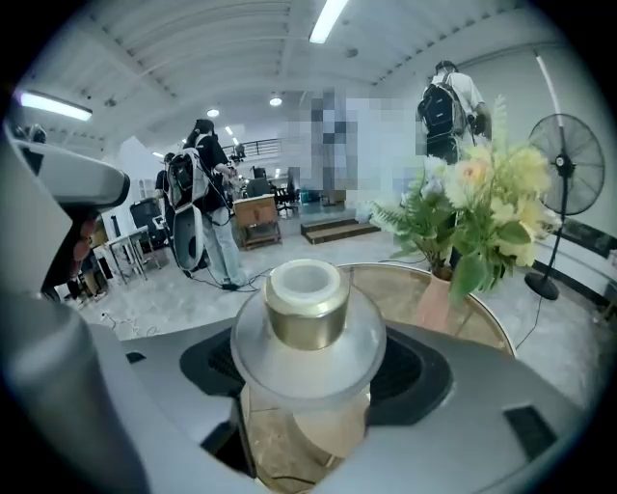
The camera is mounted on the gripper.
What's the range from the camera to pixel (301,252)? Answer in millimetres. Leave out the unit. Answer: 1810
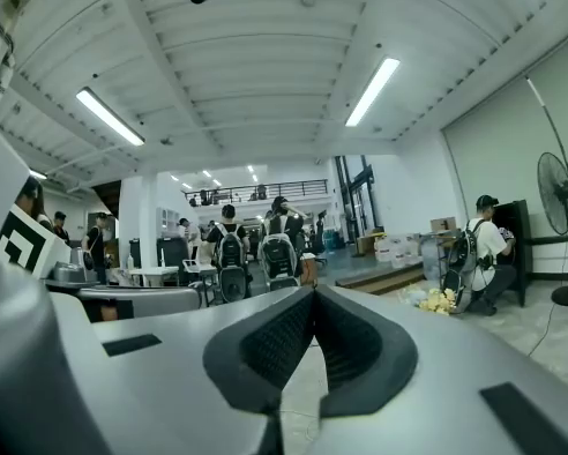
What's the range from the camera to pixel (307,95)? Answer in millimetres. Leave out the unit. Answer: 1795
